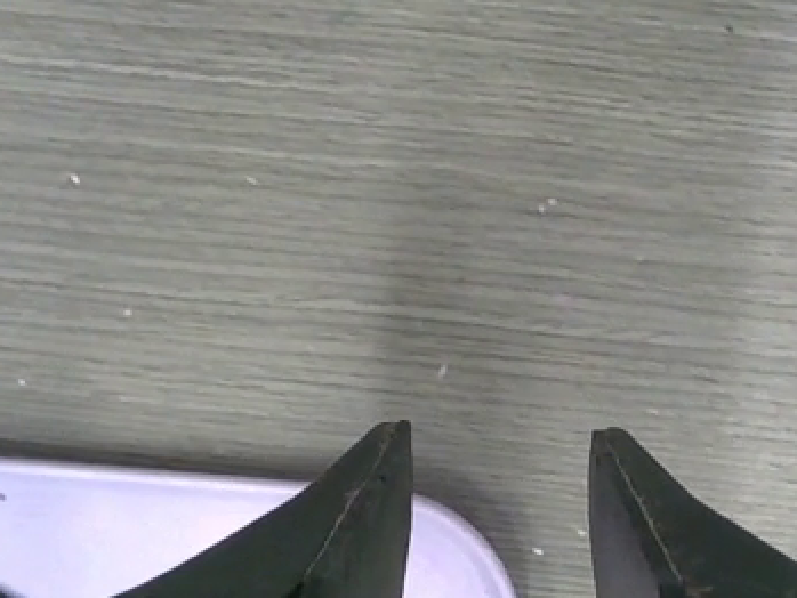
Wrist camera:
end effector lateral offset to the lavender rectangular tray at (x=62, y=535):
11 centimeters left
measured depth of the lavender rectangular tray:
23 centimeters
